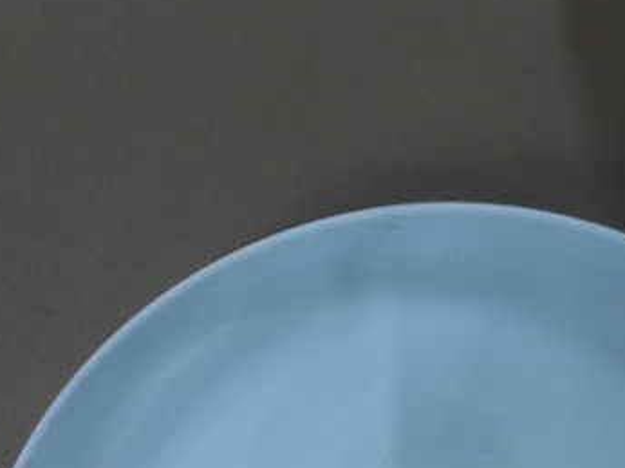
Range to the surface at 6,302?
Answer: About 17.7 cm.
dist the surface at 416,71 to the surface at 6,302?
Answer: The distance is about 9.6 cm.
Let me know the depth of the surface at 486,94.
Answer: Depth: 16.9 cm.
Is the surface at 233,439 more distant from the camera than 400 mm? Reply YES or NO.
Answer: NO.
